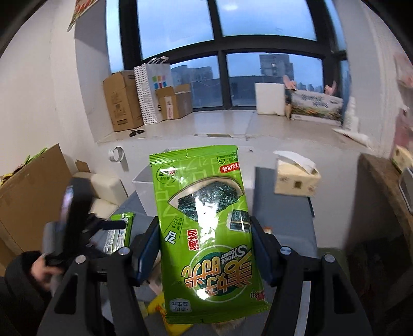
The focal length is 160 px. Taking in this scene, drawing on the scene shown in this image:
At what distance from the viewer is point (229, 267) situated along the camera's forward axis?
0.300 ft

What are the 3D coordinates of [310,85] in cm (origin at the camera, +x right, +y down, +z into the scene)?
(69.0, -59.9, 72.1)

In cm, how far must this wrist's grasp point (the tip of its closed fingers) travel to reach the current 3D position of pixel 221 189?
3.5

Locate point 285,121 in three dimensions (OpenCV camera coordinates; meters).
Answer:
(0.388, -0.272, 0.642)

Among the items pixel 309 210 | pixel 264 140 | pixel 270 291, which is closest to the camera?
pixel 270 291

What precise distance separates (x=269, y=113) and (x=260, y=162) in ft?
1.284

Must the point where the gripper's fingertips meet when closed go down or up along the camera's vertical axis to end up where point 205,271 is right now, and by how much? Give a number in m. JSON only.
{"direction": "down", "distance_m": 0.024}

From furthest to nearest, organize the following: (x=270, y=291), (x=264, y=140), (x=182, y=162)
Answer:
1. (x=264, y=140)
2. (x=270, y=291)
3. (x=182, y=162)

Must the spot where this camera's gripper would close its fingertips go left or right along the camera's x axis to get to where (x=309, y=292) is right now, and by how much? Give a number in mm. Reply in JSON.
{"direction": "right", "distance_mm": 192}

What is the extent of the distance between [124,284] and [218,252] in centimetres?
6.3

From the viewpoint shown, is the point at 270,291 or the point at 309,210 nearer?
the point at 270,291

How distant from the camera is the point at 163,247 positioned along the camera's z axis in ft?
0.327

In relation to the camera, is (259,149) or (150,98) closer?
(259,149)

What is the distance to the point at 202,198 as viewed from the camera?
11.2 centimetres

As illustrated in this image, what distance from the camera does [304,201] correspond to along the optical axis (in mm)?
384

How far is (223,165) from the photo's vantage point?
0.396 feet

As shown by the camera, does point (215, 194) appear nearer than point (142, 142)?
Yes

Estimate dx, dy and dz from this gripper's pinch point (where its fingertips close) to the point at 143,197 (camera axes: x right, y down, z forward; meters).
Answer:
(-0.153, 0.008, 0.248)

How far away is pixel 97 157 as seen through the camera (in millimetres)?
893

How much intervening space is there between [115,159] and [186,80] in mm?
739

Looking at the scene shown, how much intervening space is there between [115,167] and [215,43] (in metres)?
1.010

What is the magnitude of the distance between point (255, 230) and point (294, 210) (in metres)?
0.341

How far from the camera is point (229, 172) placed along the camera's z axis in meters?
0.118

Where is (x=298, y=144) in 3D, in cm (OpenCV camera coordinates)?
(31.9, -11.6, 45.6)

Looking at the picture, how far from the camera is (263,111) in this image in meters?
0.762

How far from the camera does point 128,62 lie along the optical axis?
3.035 feet

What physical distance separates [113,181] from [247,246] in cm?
97.3
